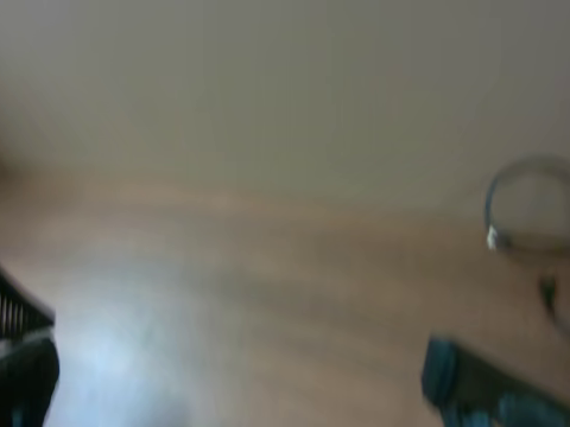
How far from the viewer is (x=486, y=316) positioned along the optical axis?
0.49 meters

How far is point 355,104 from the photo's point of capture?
0.57 m

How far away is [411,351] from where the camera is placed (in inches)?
18.40

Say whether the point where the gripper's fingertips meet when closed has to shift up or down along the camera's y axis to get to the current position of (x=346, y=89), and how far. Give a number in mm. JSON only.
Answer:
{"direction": "up", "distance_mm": 210}

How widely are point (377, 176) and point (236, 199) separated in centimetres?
24.0

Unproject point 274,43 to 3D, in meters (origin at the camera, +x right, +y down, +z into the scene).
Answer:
(-0.015, -0.236, 0.533)

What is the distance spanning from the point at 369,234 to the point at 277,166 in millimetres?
203

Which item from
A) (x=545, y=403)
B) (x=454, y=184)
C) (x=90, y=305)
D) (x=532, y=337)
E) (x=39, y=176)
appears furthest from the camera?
(x=39, y=176)

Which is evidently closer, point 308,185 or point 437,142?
point 437,142

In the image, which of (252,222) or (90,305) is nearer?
(90,305)

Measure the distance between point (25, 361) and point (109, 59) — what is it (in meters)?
0.67

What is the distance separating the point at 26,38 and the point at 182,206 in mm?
417

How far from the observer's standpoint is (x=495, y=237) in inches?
22.78

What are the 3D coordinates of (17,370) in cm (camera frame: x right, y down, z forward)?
(-5.4, 3.2, 7.2)

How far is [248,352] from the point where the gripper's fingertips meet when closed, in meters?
0.41

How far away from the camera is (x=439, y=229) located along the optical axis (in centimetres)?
59.8

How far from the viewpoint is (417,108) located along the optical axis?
54.6 cm

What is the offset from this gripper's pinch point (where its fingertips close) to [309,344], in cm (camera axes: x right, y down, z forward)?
(3.9, 12.7, 38.6)

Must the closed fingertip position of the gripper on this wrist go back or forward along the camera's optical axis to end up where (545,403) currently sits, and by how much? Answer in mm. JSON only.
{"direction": "back", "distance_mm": 28}

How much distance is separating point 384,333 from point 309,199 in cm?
26.3

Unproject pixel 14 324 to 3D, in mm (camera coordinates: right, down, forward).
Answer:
(-203, 84, 270)

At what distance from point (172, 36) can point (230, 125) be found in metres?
0.17

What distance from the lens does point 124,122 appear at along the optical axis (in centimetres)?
72.4

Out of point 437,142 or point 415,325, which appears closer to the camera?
point 415,325

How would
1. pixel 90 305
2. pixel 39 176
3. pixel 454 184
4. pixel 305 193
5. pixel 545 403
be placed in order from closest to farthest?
pixel 545 403
pixel 90 305
pixel 454 184
pixel 305 193
pixel 39 176

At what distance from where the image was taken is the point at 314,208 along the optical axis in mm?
652

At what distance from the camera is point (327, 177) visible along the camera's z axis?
0.68 meters
